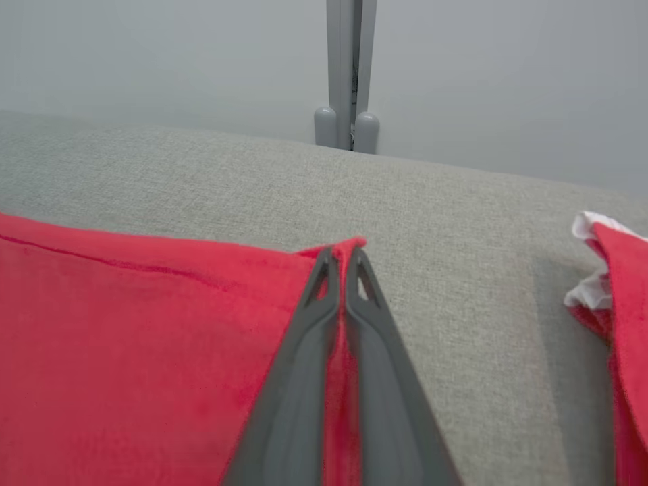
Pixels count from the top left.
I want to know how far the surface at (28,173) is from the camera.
25.8 cm
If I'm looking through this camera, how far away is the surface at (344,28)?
44.8 cm
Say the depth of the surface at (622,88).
39.3 cm
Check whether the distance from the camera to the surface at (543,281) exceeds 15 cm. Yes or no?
yes
